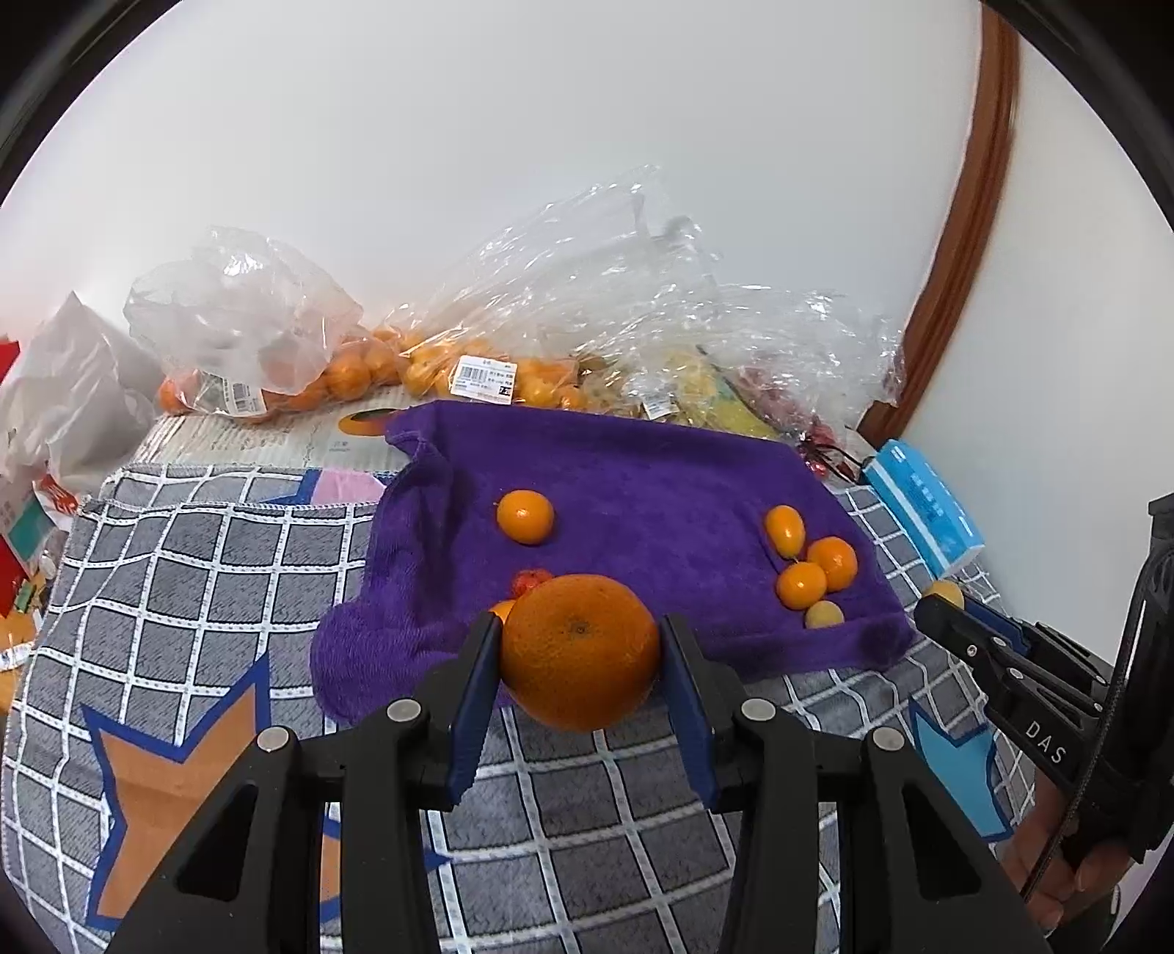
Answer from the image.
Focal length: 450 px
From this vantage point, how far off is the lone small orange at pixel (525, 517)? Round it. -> 26 cm
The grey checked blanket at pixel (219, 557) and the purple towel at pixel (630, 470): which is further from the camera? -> the purple towel
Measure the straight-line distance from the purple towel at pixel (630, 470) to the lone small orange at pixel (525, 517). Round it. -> 13 cm
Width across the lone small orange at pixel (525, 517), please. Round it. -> 3 cm
